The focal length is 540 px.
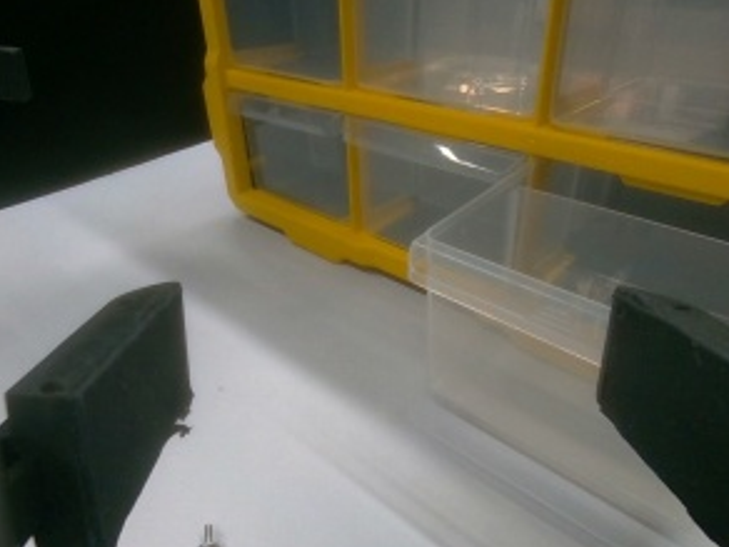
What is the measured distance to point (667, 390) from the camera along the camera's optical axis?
0.08 meters

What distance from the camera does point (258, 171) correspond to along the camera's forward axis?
0.42m

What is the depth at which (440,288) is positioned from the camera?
0.19 metres

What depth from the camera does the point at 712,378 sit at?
75 mm

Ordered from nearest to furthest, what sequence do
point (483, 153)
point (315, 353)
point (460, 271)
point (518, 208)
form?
point (460, 271) → point (518, 208) → point (483, 153) → point (315, 353)

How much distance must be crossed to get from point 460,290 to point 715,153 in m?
0.11

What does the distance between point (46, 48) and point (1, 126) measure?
0.08 metres

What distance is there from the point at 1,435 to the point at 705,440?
0.09 m

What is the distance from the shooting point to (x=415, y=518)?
21.5 centimetres

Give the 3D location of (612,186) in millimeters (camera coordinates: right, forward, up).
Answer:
(107, 237, 38)

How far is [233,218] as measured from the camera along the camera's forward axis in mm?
442

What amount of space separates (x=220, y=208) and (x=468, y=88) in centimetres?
26.0

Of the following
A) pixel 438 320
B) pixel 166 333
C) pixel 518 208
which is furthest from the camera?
pixel 518 208

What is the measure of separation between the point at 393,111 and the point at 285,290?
133 millimetres

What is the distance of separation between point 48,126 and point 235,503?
1.406 feet

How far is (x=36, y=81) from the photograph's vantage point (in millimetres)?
471

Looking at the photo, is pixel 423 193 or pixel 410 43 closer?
pixel 410 43

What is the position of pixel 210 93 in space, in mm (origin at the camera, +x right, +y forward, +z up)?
(-114, 397, 133)

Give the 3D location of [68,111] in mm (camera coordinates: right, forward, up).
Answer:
(-279, 498, 153)

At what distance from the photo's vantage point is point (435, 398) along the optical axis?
0.885 ft

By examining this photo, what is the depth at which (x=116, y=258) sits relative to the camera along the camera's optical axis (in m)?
0.40

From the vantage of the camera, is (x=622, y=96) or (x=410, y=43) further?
(x=410, y=43)
